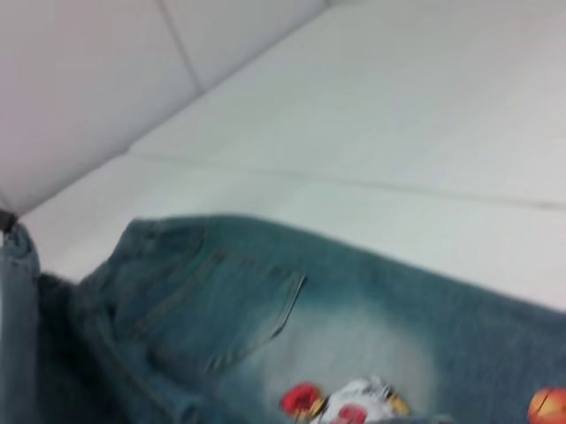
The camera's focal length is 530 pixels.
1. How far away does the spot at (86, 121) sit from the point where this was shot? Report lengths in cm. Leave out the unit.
86.9
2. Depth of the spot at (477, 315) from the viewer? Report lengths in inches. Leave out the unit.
13.5
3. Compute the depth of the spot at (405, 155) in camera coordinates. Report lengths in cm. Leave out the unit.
55.6
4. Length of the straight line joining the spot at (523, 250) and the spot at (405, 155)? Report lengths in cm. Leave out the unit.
19.9
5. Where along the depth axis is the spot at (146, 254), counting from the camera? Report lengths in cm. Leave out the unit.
55.9
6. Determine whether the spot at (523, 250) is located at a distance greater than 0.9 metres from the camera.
no
